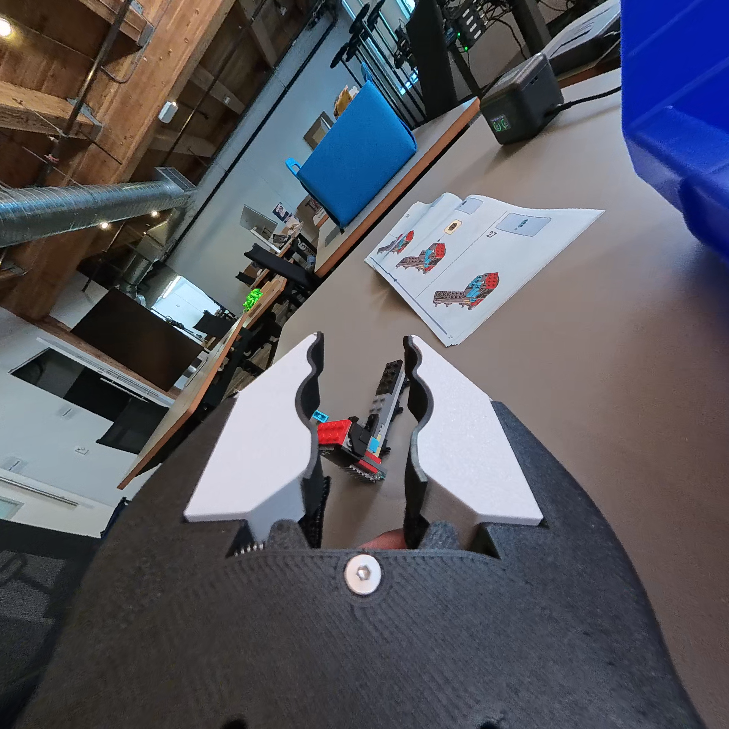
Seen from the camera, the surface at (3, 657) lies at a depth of 2.0 ft.
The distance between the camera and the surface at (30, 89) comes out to 10.0 ft.
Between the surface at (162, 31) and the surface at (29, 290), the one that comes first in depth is the surface at (162, 31).
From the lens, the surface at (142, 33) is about 10.6 ft away.
